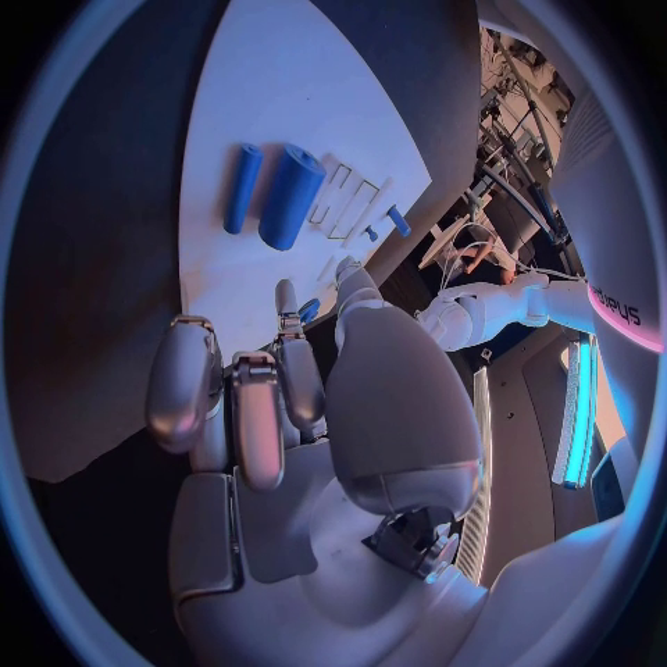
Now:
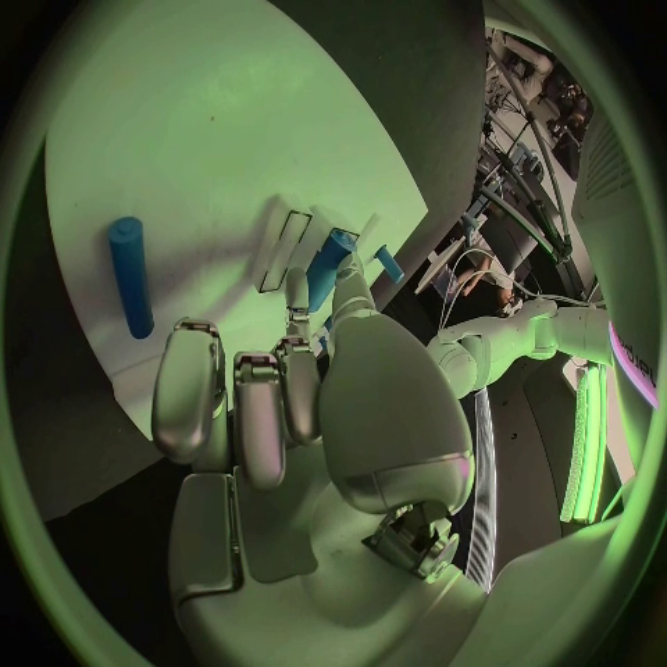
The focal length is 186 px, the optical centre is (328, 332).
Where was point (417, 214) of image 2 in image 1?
[423, 183]
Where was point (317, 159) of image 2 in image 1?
[356, 133]
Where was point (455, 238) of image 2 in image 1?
[459, 215]
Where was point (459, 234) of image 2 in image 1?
[463, 211]
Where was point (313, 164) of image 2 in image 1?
[353, 137]
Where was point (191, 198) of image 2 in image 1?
[283, 143]
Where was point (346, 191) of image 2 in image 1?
[371, 157]
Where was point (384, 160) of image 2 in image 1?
[398, 137]
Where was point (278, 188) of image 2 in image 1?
[332, 149]
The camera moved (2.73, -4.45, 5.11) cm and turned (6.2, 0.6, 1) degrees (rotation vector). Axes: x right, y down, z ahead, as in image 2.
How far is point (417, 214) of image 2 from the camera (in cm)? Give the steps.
Match in image 1: (423, 183)
Lens distortion: too large to triangulate
Depth by eye: about 25.2 cm
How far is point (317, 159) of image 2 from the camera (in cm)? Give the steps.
Match in image 1: (356, 133)
Lens distortion: too large to triangulate
Depth by eye: about 9.1 cm
